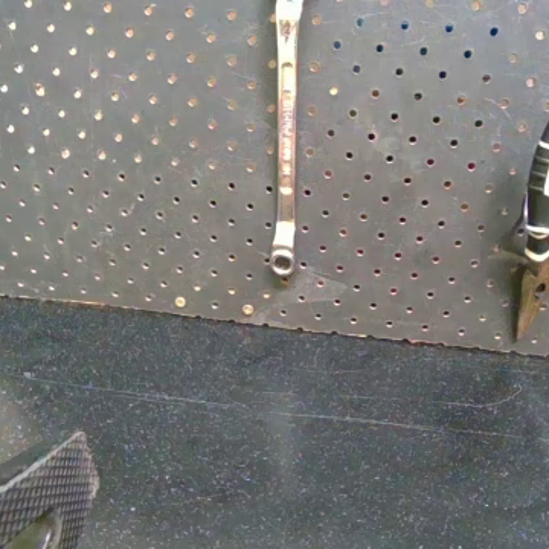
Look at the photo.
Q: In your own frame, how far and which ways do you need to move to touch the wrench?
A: 0.035 m to the left, 0.063 m up and 0.248 m forward.
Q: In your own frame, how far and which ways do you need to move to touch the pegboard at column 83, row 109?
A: 0.175 m to the left, 0.027 m up and 0.263 m forward.
